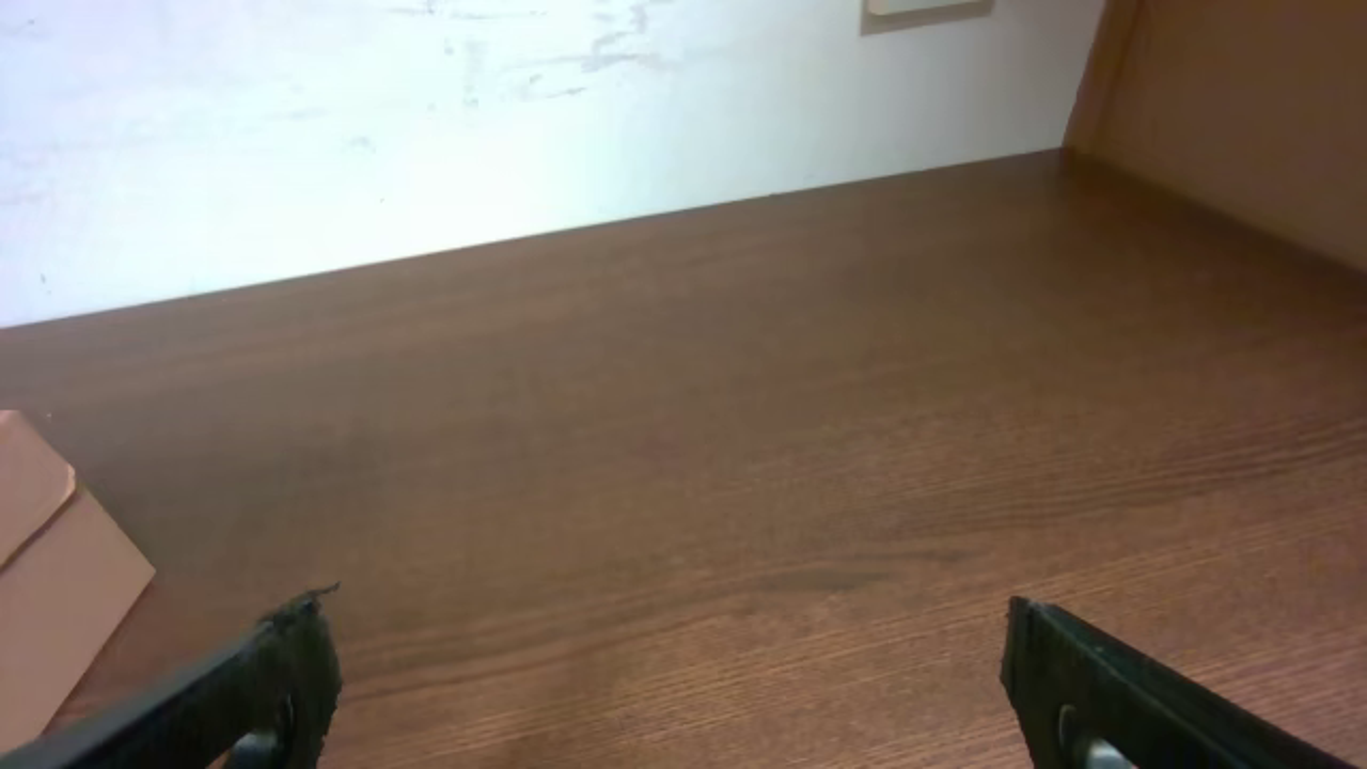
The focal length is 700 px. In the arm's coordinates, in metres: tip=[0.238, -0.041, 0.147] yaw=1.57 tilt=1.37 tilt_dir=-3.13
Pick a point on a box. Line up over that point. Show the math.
Box: pixel (73, 567)
Spot straight below the gripper: below the image
Error right in the image ≈ -0.259 m
Error up in the image ≈ 0.125 m
Image right, in the arm's axes = (cos(yaw), sin(yaw)) = (cos(1.57), sin(1.57)) = (0.001, 1.000)
Image up, in the arm's axes = (-sin(yaw), cos(yaw)) = (-1.000, 0.001)
Move = error right * image right + error up * image up = -0.259 * (0.001, 1.000) + 0.125 * (-1.000, 0.001) = (-0.125, -0.259) m
Target = tip + move = (0.238, -0.041) + (-0.125, -0.259) = (0.113, -0.300) m
Distance to move = sqrt((-0.125)^2 + (-0.259)^2) = 0.288 m
Lined up before moving (within 0.02 m)? 0.288 >= 0.02, so no
